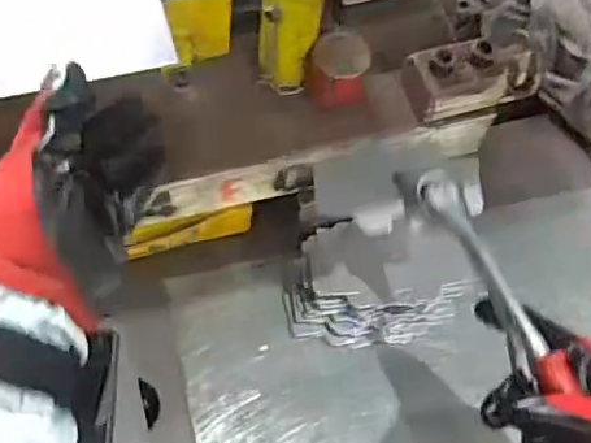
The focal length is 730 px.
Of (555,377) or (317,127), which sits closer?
(555,377)

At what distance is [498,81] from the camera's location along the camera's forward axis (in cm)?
50.4

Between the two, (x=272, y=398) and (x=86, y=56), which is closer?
(x=86, y=56)

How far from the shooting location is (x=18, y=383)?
12.16 inches

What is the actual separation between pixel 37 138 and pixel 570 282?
0.471m

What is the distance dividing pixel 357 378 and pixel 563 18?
393 millimetres

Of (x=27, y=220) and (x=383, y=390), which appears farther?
(x=383, y=390)

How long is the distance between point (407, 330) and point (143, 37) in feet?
1.009

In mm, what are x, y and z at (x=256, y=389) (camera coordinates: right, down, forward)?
(-31, 130, 559)

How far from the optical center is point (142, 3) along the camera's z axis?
448mm

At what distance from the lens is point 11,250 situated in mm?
323

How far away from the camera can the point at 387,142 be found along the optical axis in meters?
0.528

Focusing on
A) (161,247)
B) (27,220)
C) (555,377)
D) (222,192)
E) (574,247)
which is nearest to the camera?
(27,220)

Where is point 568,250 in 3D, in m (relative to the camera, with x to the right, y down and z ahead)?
(0.237, 0.025, 0.649)

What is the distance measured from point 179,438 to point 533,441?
0.830 feet

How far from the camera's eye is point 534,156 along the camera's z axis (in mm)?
733

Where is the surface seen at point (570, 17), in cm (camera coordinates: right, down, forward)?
(25.3, -18.8, 69.1)

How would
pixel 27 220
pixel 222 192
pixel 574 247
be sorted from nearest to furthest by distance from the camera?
pixel 27 220
pixel 222 192
pixel 574 247

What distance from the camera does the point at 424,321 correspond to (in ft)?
1.920

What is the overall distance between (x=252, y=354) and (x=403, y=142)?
20.0 cm

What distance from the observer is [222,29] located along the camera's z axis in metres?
0.517

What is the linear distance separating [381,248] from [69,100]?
270 millimetres

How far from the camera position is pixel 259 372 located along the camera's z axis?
0.565 m
